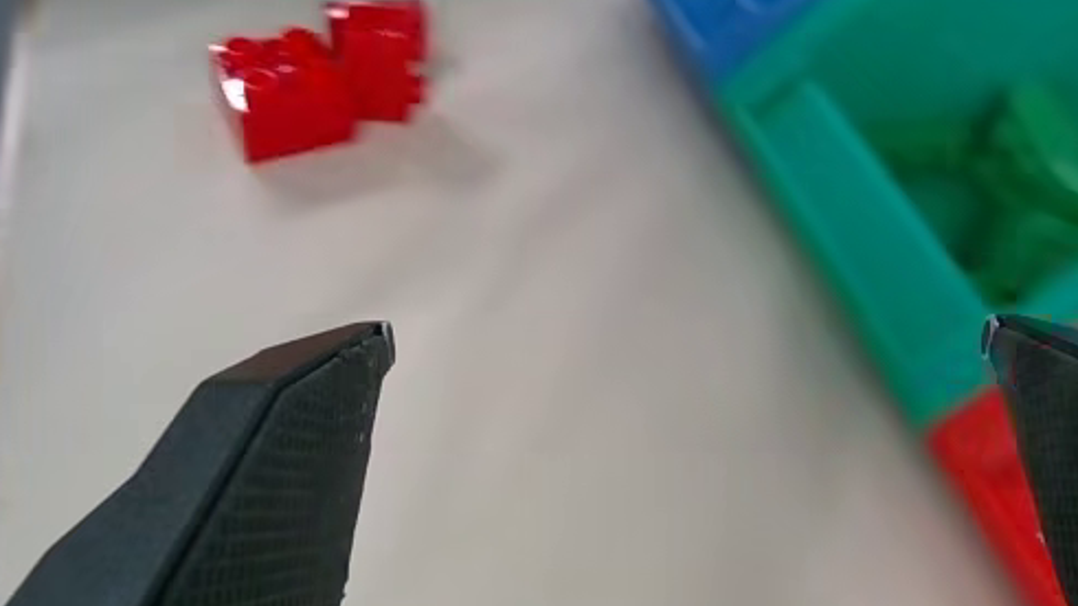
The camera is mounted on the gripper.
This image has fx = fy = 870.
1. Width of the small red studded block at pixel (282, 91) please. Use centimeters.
3.2 centimeters.
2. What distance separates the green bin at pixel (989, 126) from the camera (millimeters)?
289 millimeters.
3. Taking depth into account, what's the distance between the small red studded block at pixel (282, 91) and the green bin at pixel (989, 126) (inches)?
8.6 inches.
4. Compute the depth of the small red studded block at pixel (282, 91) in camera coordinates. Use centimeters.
23.1 centimeters.
